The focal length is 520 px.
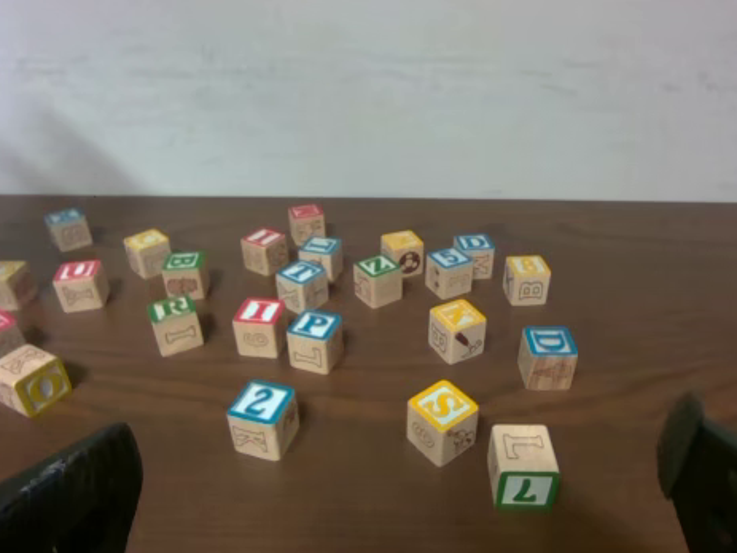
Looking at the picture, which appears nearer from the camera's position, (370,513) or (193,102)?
(370,513)

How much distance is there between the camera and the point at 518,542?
244mm

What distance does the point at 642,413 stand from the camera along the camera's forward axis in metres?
0.310

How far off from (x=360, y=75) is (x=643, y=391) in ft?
1.331

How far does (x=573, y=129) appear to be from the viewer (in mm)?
556

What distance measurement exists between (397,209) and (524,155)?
0.156 meters

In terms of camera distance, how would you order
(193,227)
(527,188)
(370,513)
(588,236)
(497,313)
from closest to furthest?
(370,513), (497,313), (588,236), (193,227), (527,188)

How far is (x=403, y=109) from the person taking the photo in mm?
559

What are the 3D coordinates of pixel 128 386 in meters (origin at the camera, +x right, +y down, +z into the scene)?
(-0.161, 0.074, 0.354)

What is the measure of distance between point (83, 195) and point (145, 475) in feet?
1.533

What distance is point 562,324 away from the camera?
0.392 m

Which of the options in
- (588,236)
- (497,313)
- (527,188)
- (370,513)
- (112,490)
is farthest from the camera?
(527,188)

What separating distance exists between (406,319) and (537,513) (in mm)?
180

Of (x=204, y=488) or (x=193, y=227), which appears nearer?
(x=204, y=488)

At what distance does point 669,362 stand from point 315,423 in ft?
0.808

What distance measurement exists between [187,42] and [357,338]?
0.372 m

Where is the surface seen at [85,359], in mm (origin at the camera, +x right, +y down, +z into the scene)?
(-202, 59, 379)

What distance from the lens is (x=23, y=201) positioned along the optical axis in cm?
63.6

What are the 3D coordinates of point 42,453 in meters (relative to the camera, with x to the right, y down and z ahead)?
(-0.190, 0.103, 0.308)

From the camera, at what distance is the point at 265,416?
283 millimetres

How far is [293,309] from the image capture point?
0.410m

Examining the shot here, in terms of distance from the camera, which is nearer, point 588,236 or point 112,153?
point 588,236

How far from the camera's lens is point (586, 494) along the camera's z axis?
0.264 meters
